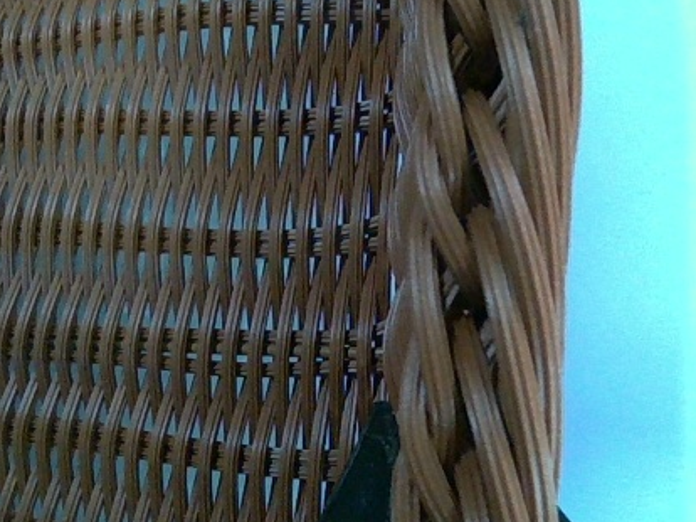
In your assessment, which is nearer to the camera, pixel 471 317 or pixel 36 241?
pixel 471 317

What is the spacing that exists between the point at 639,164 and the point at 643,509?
0.250 ft

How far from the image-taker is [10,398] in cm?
16.0

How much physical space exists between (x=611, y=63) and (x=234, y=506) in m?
0.132

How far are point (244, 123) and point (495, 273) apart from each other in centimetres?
9.6

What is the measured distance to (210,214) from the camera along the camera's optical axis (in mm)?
152

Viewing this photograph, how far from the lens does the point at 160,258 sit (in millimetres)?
154

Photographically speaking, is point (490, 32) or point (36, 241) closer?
point (490, 32)

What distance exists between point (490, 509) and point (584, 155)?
0.354 ft

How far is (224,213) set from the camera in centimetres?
15.1

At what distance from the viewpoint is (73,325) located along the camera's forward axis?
0.159 metres

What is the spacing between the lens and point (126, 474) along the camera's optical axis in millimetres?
147

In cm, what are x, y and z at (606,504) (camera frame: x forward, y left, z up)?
(13.8, -5.4, -5.1)

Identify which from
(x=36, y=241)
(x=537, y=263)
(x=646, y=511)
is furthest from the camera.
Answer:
(x=36, y=241)

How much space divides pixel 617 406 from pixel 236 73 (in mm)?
113

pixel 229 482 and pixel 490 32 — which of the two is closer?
pixel 490 32

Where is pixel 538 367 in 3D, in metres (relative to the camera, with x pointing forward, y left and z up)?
(0.071, -0.020, -0.011)

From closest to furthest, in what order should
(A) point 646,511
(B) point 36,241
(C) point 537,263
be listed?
(C) point 537,263 < (A) point 646,511 < (B) point 36,241

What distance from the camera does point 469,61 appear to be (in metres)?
0.080

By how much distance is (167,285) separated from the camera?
152 mm

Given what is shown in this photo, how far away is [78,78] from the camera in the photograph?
167 mm

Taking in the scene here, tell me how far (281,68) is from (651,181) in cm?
8.8

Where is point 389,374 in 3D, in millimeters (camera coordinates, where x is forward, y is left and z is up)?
(101, -6, -17)
